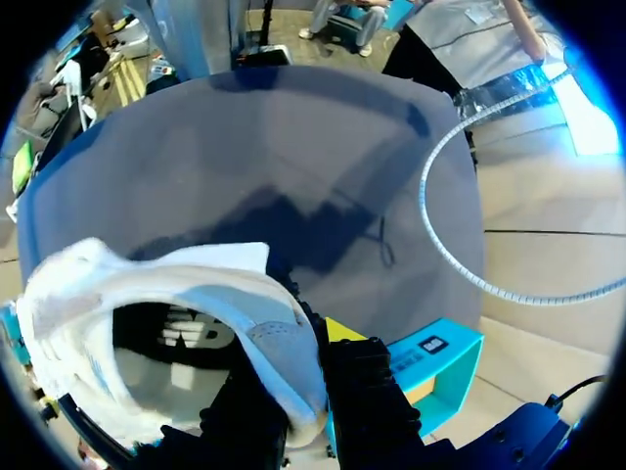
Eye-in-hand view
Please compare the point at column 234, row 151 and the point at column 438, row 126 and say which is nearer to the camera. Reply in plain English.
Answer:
For the point at column 234, row 151 versus the point at column 438, row 126, closer to the camera is the point at column 234, row 151.
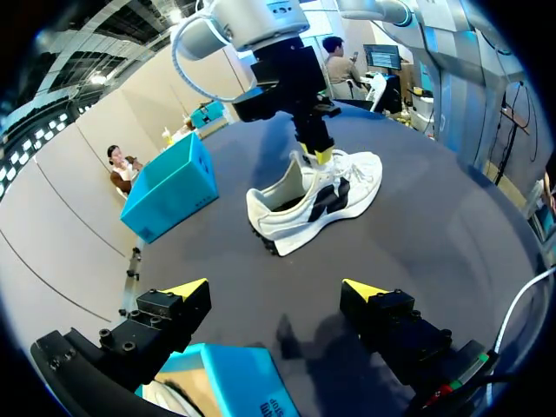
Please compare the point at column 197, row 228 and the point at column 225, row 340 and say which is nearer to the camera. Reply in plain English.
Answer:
For the point at column 197, row 228 versus the point at column 225, row 340, closer to the camera is the point at column 225, row 340.
